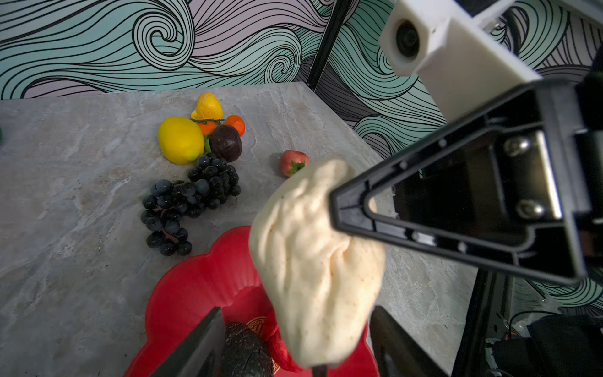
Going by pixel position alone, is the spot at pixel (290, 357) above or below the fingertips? below
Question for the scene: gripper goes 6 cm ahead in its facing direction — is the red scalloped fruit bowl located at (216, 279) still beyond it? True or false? true
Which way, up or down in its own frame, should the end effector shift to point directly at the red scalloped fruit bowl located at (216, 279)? down
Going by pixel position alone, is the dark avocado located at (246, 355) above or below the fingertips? below
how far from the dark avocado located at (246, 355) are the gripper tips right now 15.5 cm
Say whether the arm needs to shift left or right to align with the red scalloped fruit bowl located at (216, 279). left
